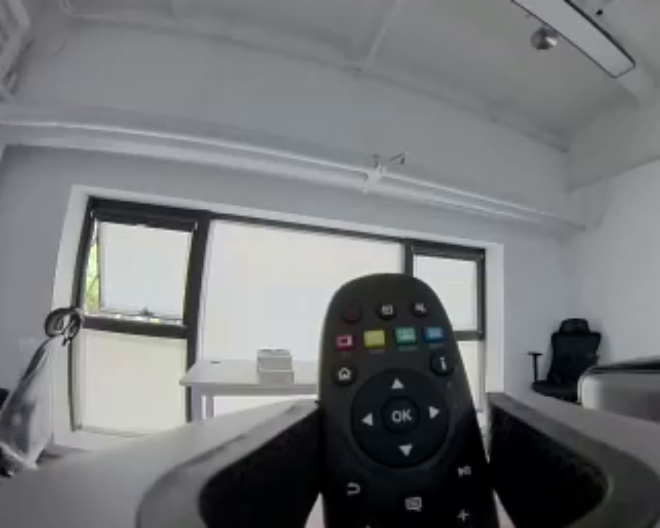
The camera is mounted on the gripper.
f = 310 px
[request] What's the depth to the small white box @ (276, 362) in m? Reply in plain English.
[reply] Around 1.72 meters.
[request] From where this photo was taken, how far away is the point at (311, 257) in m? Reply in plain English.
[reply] 2.56 meters.
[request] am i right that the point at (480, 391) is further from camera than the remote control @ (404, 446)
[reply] yes
